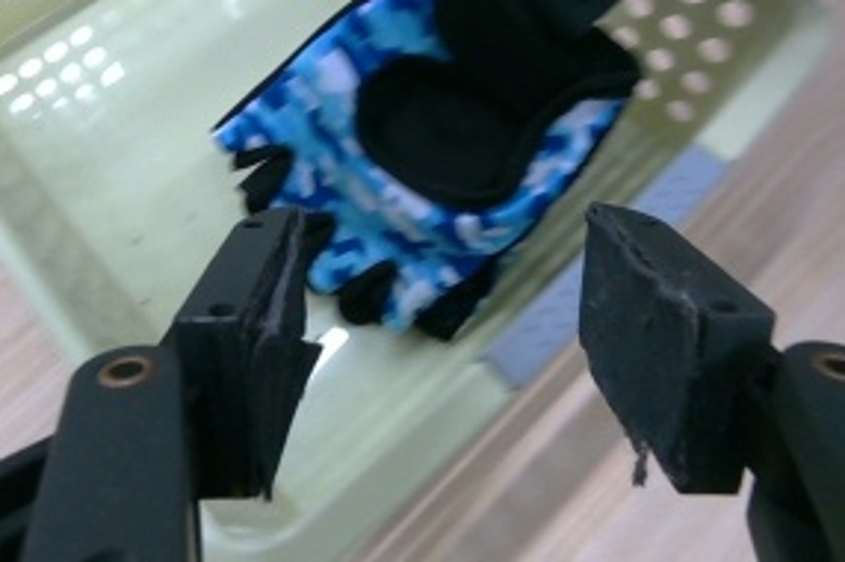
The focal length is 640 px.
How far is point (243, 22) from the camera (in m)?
0.305
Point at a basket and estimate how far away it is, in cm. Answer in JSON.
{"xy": [75, 22], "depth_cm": 30.6}
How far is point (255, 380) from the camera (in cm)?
7.3
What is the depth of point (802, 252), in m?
0.225
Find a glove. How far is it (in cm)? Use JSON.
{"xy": [423, 125], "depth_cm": 19.0}
